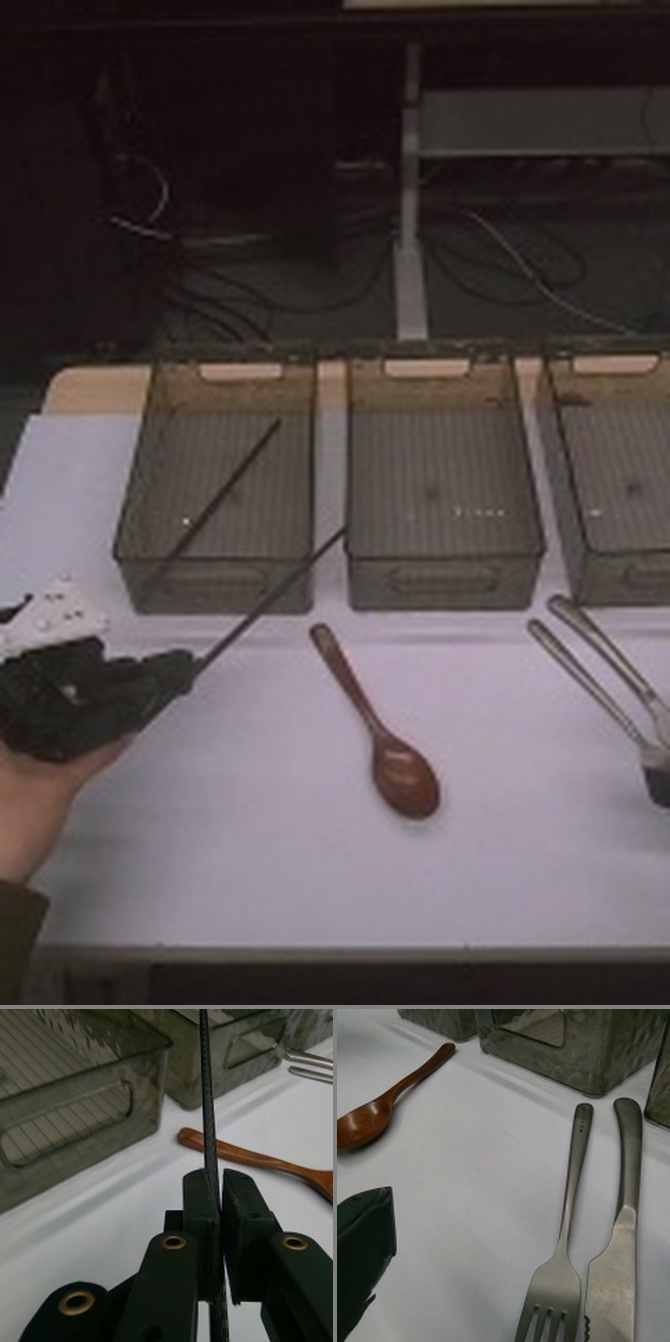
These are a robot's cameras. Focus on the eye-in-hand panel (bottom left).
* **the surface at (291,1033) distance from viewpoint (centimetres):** 29.9
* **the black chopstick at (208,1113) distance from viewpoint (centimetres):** 12.6
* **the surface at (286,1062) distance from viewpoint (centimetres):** 34.0
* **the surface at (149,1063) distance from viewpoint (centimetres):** 19.2
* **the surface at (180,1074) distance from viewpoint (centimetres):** 25.3
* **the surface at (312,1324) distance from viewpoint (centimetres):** 5.0
